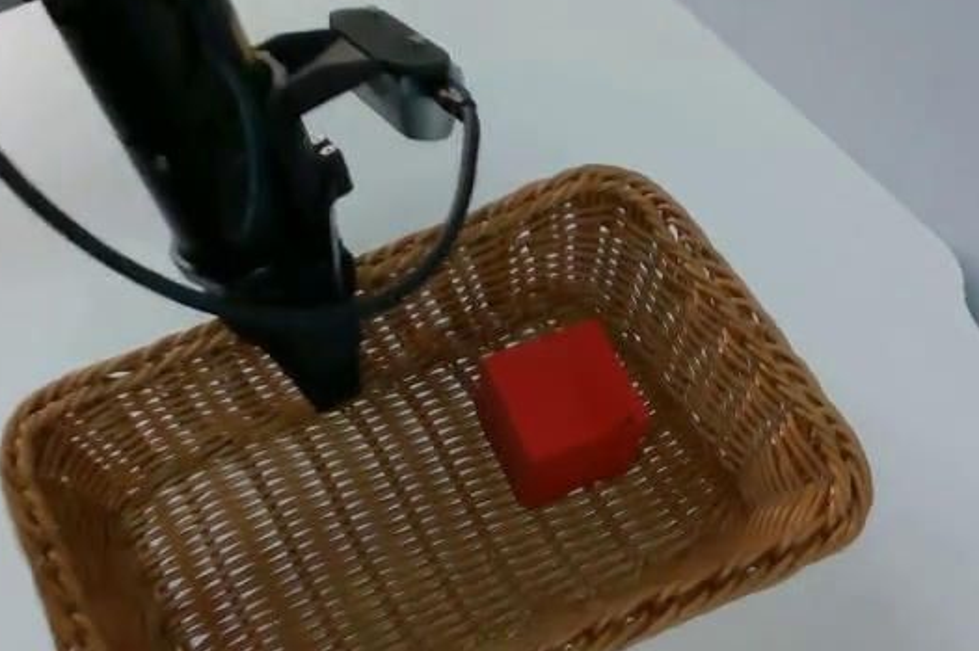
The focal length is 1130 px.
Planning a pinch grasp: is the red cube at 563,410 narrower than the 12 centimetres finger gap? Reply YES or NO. YES
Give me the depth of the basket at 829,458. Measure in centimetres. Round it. Estimated at 46 centimetres.
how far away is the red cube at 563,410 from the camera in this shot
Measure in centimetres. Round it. The red cube at 563,410 sits about 52 centimetres away.
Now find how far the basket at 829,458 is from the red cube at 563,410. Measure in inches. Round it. That's roughly 5 inches.
